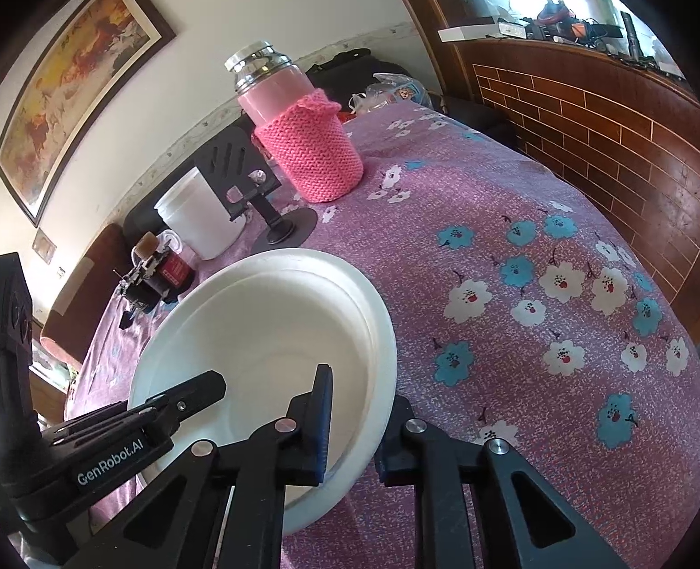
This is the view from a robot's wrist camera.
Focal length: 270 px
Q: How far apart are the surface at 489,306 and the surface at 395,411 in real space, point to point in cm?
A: 8 cm
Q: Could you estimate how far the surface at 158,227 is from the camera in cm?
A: 129 cm
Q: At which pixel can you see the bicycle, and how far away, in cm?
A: I can't see the bicycle here.
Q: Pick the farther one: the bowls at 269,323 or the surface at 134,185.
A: the surface at 134,185
